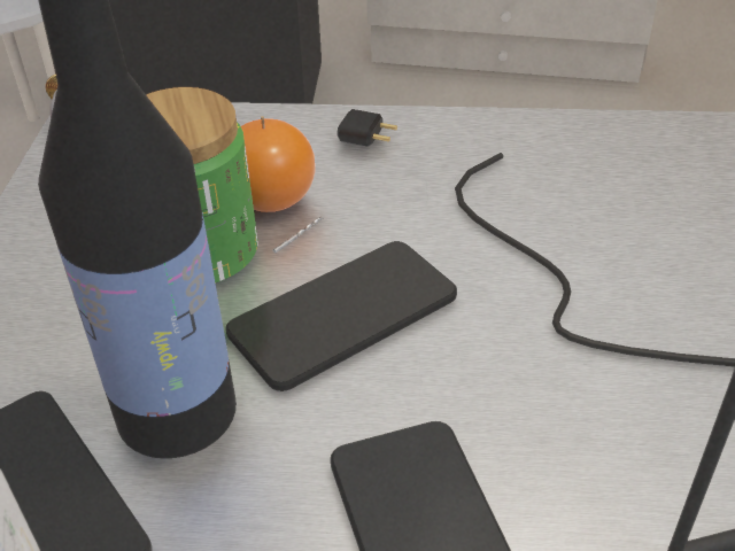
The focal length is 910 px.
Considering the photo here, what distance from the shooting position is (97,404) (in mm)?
582

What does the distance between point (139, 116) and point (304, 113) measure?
426 mm

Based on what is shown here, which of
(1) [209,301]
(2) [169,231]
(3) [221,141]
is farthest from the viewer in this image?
(3) [221,141]

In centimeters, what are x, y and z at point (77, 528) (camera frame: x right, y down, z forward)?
(-16.1, 14.1, 50.5)

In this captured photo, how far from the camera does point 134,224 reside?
1.416 ft

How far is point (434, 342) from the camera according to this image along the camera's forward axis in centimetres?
61.7

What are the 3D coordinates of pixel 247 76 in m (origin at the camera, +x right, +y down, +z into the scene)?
(-0.297, -0.493, 2.242)

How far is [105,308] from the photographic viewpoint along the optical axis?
46.7 centimetres

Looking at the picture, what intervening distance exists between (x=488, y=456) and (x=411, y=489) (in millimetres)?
56

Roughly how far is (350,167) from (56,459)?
1.155ft

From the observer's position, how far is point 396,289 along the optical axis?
64.5 centimetres

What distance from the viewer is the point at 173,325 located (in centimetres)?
48.2

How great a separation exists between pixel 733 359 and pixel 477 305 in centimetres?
17.2

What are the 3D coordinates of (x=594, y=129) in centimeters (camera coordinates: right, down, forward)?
(20.2, -13.0, 80.8)

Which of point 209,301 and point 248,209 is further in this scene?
point 248,209

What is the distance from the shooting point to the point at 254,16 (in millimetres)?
2134

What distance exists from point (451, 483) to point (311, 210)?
0.28 metres

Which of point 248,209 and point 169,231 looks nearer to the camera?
point 169,231

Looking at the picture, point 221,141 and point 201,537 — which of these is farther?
point 221,141

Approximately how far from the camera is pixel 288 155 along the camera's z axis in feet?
2.25

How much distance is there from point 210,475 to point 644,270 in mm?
346

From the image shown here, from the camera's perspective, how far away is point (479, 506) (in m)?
0.51

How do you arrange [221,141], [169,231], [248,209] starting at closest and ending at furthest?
[169,231] → [221,141] → [248,209]
